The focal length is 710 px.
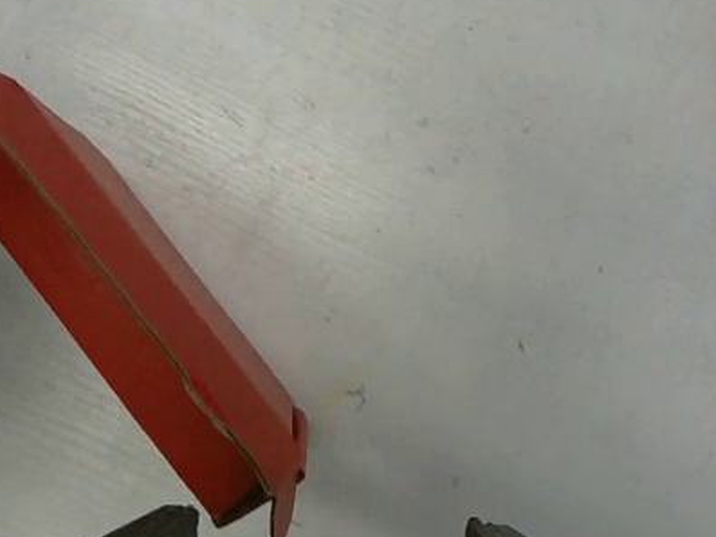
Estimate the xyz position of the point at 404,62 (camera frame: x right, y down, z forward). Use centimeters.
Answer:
(1.6, -7.3, 24.7)

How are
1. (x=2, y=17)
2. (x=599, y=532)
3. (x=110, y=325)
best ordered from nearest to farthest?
(x=110, y=325)
(x=2, y=17)
(x=599, y=532)

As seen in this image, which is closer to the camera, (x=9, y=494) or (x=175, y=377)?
(x=175, y=377)

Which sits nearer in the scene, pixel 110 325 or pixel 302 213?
pixel 110 325

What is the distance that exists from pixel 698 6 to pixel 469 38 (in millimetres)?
84

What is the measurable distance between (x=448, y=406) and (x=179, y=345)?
0.397 feet

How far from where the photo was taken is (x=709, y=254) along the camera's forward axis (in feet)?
0.840

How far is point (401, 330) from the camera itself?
25.0 cm

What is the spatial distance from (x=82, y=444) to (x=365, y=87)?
0.158 meters

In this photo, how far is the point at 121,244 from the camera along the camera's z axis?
16.1 cm

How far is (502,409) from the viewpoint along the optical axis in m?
0.253

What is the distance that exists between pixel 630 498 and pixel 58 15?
26.2cm

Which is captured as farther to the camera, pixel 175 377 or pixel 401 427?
pixel 401 427

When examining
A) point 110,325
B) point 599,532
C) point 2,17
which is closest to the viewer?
point 110,325

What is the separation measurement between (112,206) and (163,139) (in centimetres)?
8.3

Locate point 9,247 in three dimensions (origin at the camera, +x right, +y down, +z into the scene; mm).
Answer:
(-85, -5, 169)

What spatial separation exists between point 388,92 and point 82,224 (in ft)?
0.415

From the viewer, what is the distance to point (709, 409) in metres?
0.258

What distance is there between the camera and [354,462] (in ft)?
0.820

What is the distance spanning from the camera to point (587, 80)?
251 millimetres

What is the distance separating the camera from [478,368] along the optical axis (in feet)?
0.826

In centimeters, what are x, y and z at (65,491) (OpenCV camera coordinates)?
(-10.1, 7.7, 24.4)

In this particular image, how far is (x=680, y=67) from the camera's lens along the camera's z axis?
0.831ft
